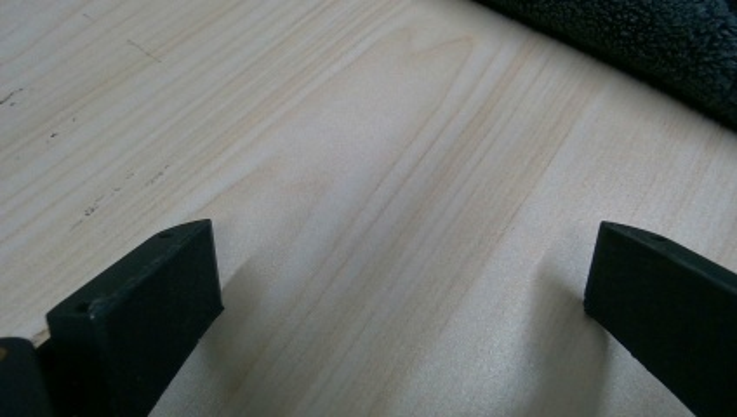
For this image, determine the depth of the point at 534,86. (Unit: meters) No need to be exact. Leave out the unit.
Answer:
0.13
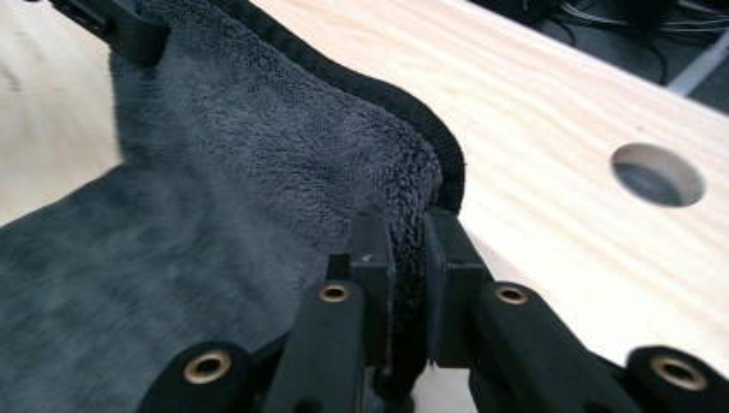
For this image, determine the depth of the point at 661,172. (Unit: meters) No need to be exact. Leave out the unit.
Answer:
0.23
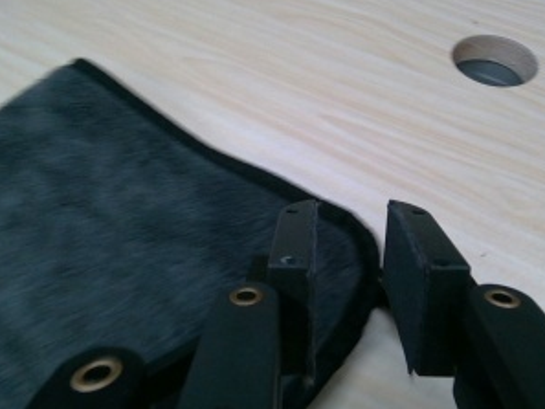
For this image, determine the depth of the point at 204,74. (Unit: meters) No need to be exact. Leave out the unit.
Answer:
0.24
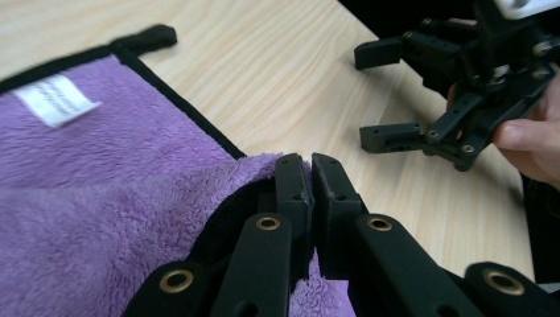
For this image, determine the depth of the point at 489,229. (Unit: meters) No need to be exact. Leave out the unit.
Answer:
0.25
